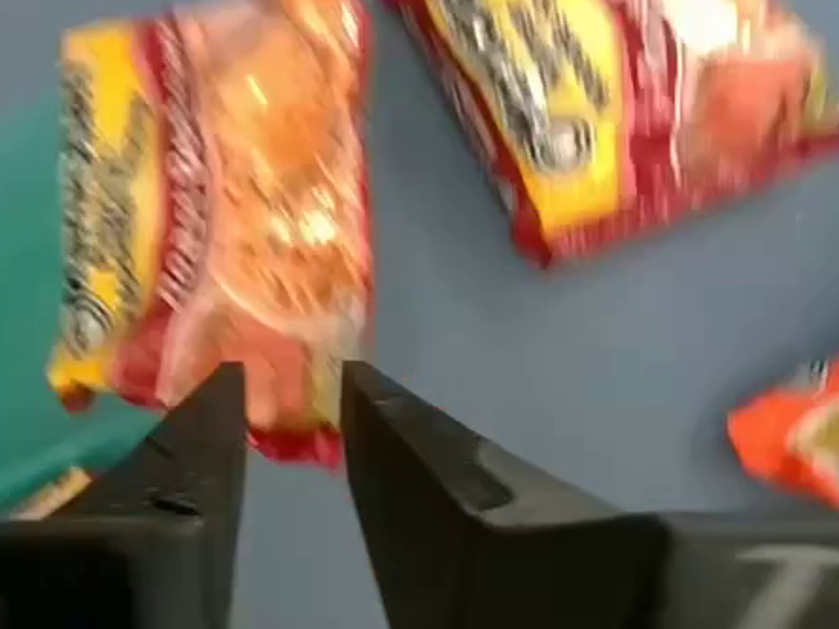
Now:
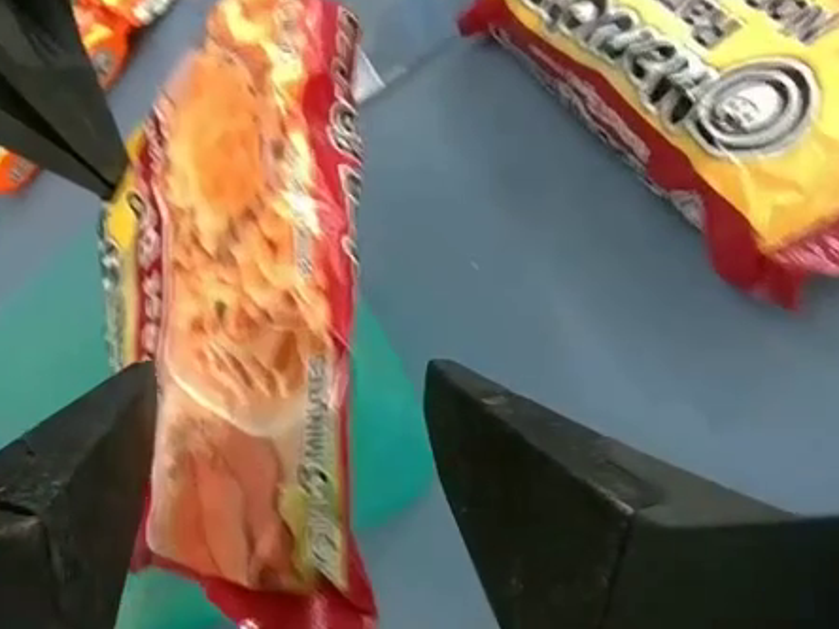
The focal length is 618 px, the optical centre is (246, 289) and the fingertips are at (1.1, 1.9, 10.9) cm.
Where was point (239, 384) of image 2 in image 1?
[281, 299]
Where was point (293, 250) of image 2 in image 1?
[340, 213]
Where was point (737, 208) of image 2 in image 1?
[537, 209]
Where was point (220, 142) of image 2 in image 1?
[284, 111]
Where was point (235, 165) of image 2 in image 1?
[297, 134]
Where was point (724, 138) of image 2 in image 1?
[543, 162]
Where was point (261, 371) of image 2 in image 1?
[302, 293]
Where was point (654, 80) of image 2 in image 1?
[514, 107]
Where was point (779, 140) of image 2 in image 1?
[569, 173]
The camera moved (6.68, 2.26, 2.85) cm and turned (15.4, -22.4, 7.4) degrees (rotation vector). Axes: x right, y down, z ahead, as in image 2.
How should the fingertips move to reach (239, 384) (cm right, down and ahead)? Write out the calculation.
Same point in image 1: (281, 299)
Lens distortion: small
With the camera's turn undone = (281, 299) rotated by (-15.4, 22.4, -7.4) degrees = (564, 460)
Shift in x = 564 - 239 = 325 px
Pixels from centre = 564 - 246 = 318 px
Depth = (focal length * move right - pixels from centre * move ahead) / shift = (618 * 6.68 - 318 * 2.85) / 325 = (4128.24 - 906.3) / 325 = 3221.94 / 325 = 9.9 cm
Right of the camera = (x - centre x) * depth / focal length = (239 - 246) * 9.9 / 618 = -0.1 cm
Down from the camera = (y - centre y) * depth / focal length = (384 - 289) * 9.9 / 618 = 1.5 cm
Offset = (right, down, depth) - fingertips = (-0.1, 1.5, 9.9) - (1.1, 1.9, 10.9) = (-1.2, -0.4, -1.0) cm
Between the fingers? yes
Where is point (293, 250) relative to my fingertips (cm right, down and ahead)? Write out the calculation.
Same point in image 1: (340, 213)
Lens distortion: small
With the camera's turn undone = (340, 213) rotated by (-15.4, 22.4, -7.4) degrees = (617, 352)
Shift in x = 617 - 293 = 324 px
Pixels from centre = 617 - 246 = 371 px
Depth = (focal length * move right - pixels from centre * move ahead) / shift = (618 * 6.68 - 371 * 2.85) / 324 = (4128.24 - 1057.35) / 324 = 3070.89 / 324 = 9.5 cm
Right of the camera = (x - centre x) * depth / focal length = (293 - 246) * 9.5 / 618 = 0.7 cm
Down from the camera = (y - centre y) * depth / focal length = (250 - 289) * 9.5 / 618 = -0.6 cm
Offset = (right, down, depth) - fingertips = (0.7, -0.6, 9.5) - (1.1, 1.9, 10.9) = (-0.4, -2.5, -1.4) cm
Between the fingers? no
